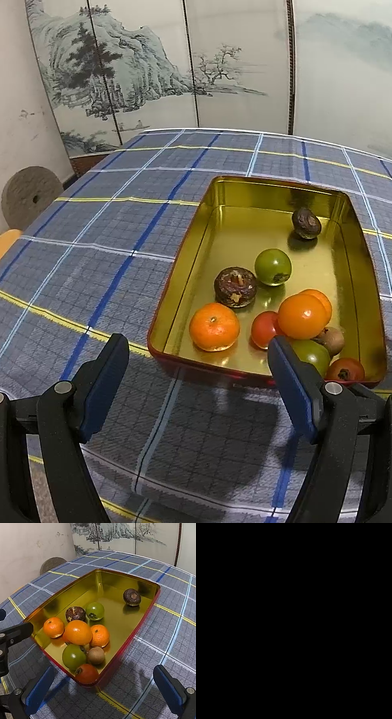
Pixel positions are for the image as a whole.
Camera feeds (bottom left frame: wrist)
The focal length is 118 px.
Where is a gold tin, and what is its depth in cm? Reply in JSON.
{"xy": [58, 601], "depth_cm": 23.8}
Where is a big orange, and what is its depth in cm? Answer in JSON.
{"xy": [78, 632], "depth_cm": 15.2}
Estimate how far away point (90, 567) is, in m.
0.42
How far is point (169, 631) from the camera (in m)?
0.20
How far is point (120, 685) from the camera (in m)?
0.15
